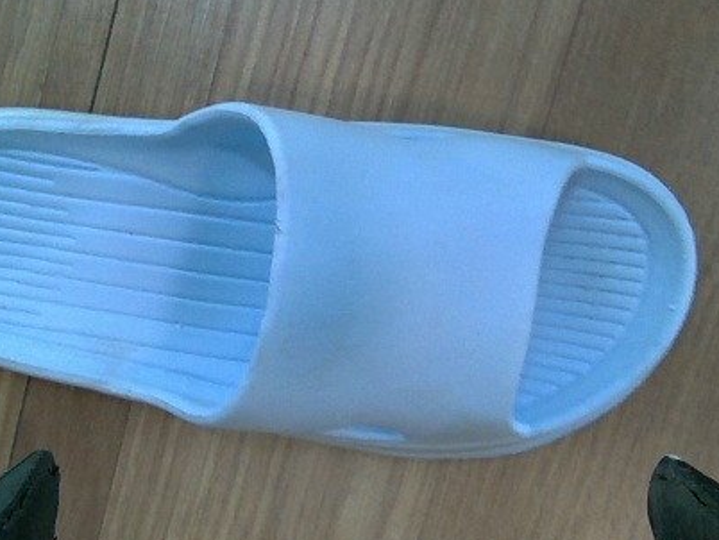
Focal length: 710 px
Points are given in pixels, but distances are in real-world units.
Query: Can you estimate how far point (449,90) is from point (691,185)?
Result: 80 mm.
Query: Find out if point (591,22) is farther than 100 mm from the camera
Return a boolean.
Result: True
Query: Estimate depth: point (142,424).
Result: 223 mm.
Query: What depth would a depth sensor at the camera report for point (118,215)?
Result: 212 mm.
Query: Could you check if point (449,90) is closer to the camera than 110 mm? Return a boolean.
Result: False
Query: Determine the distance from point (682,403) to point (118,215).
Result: 185 mm.
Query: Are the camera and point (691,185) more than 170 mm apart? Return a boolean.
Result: True
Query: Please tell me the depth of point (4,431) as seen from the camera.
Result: 221 mm.
